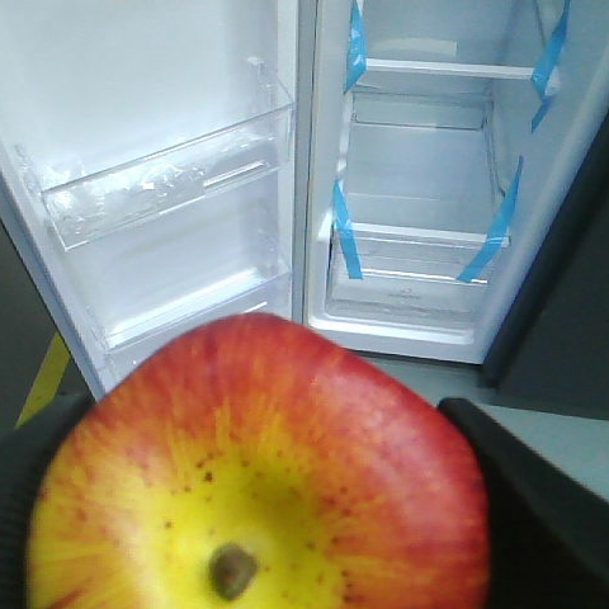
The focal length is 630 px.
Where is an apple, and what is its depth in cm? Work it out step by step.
Location: (258, 470)
Endpoints: (52, 461), (475, 461)
Apparent size = 475 - 52 = 423 px
Real size ≈ 6.2 cm
Depth = focal length · real size / apparent size = 630 · 6.2 / 423 = 9.2 cm
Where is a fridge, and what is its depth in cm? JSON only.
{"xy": [218, 189], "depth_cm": 70.4}
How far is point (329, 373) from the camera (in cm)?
9.3
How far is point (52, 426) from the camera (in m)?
0.100
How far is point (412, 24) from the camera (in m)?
1.224
